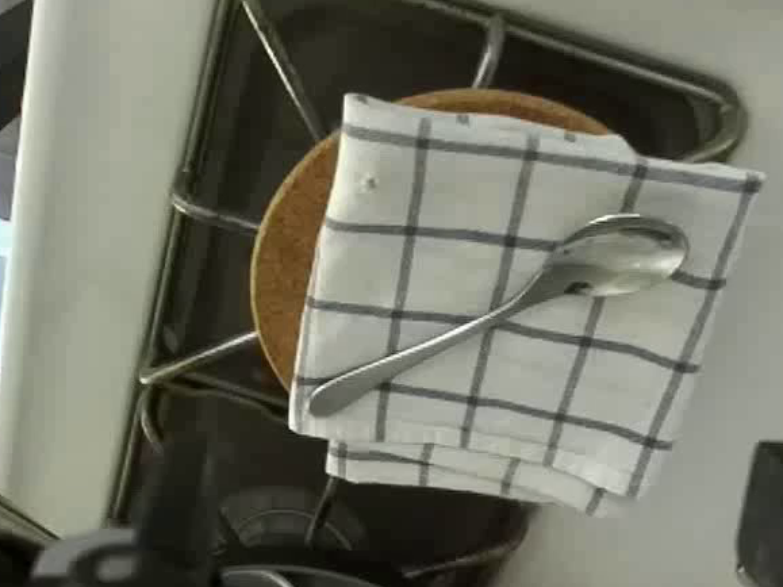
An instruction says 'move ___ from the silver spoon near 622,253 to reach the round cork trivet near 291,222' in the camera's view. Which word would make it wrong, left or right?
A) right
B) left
A
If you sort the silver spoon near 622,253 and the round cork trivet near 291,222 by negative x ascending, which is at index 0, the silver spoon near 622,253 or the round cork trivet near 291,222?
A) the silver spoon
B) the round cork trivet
A
